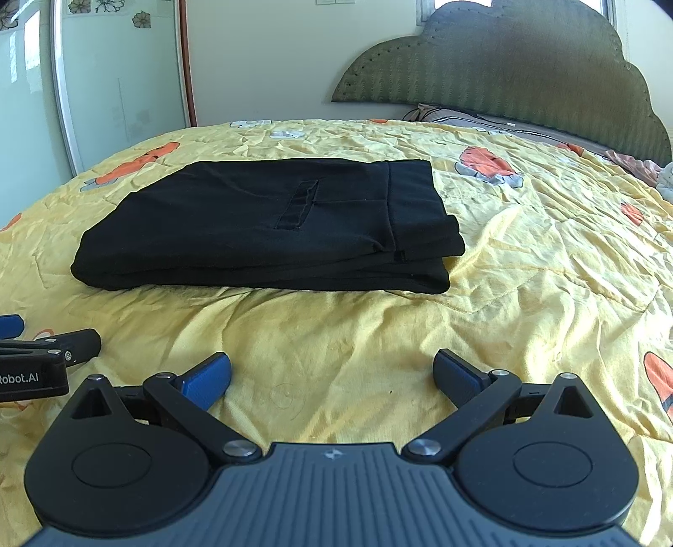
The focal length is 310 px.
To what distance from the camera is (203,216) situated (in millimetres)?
221

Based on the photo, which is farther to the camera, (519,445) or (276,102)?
(276,102)

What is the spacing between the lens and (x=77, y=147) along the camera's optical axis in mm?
715

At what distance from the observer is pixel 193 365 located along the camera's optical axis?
0.144 meters

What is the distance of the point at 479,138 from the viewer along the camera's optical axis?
55.2cm

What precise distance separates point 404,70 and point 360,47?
22.0 cm

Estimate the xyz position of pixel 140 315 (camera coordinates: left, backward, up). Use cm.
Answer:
(12.1, -17.0, -2.1)

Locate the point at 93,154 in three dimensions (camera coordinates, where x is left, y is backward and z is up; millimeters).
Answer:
(839, -794, 444)

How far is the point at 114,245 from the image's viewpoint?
0.606 feet

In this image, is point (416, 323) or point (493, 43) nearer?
point (416, 323)

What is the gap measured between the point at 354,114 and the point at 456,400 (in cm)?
144.2

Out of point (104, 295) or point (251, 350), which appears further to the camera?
point (104, 295)

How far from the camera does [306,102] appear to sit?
4.240ft

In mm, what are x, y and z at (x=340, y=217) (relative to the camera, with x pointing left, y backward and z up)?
(-4, -210, 43)

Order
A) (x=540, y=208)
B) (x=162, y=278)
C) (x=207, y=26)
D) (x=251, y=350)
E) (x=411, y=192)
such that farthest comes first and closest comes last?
1. (x=207, y=26)
2. (x=540, y=208)
3. (x=411, y=192)
4. (x=162, y=278)
5. (x=251, y=350)

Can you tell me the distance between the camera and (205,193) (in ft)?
0.863

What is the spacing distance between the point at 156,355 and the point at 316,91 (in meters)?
1.436

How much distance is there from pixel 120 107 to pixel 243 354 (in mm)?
1268

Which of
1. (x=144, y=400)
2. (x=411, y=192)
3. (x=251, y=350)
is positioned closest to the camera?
(x=144, y=400)

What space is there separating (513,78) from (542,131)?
0.278 m

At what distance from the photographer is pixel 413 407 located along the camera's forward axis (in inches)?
5.04

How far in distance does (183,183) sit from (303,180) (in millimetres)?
126

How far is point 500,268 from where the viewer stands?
20.3cm
